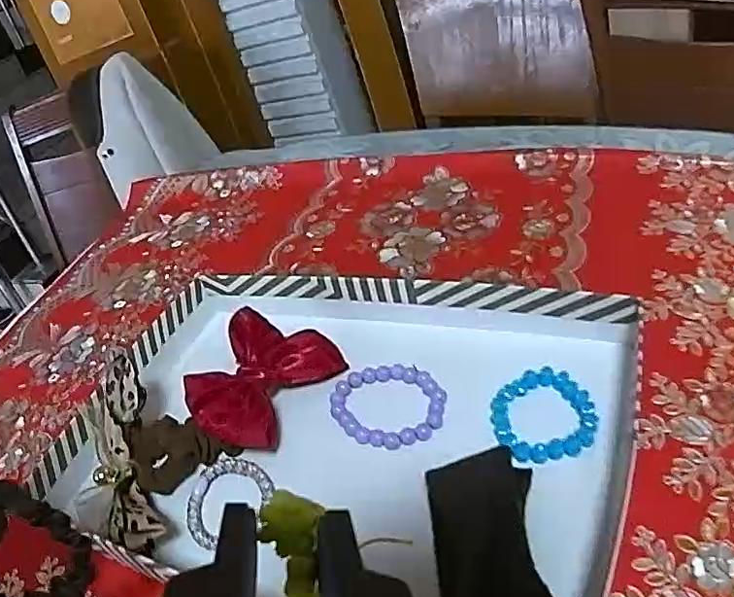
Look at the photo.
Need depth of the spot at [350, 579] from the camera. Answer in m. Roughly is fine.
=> roughly 0.09m
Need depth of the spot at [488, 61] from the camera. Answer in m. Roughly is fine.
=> roughly 1.00m
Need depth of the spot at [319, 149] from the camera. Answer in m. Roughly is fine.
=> roughly 0.75m
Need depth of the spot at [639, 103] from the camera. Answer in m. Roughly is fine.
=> roughly 0.85m
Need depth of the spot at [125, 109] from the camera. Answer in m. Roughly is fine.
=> roughly 1.03m
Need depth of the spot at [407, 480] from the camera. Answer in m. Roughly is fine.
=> roughly 0.31m
